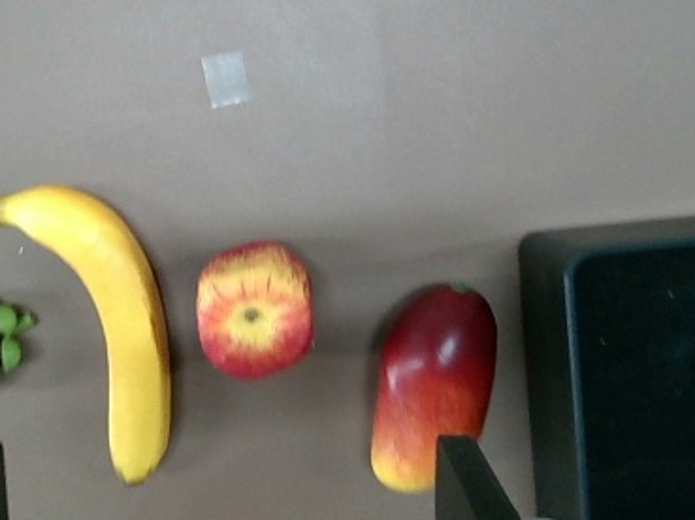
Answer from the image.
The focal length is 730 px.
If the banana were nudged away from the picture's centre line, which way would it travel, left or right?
left
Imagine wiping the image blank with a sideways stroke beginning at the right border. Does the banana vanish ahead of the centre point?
no
